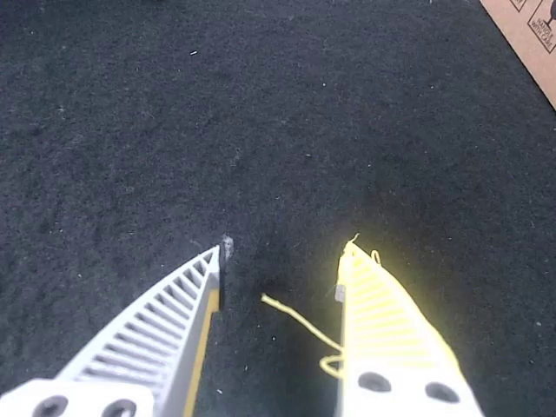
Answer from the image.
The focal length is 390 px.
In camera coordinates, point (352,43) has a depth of 21.3 centimetres.
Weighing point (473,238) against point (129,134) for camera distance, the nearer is point (473,238).
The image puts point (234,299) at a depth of 15.6 centimetres.
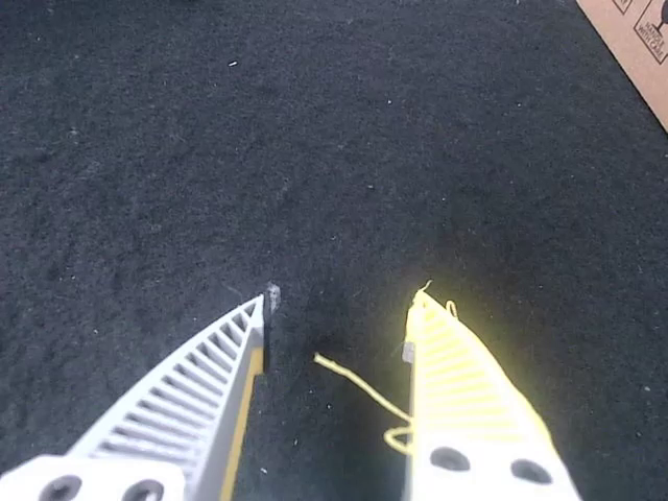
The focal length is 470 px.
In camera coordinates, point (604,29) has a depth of 20.8 centimetres.
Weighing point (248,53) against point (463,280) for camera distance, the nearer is point (463,280).
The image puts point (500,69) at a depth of 20.7 centimetres.
